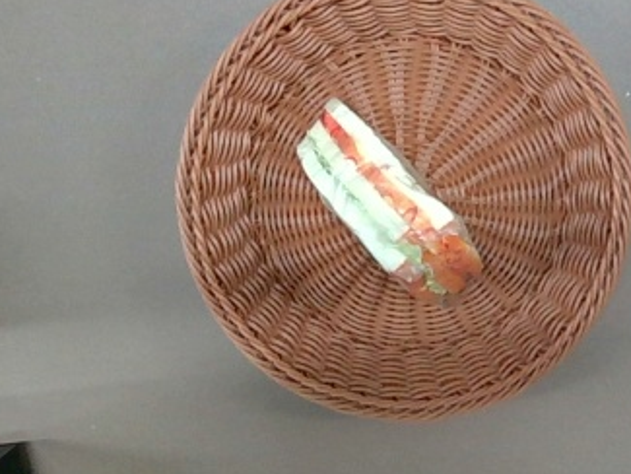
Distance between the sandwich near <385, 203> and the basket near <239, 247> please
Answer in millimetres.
They're about 136 mm apart.
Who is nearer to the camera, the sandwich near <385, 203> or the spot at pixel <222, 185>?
the sandwich near <385, 203>
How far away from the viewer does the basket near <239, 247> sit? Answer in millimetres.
529 mm from the camera.
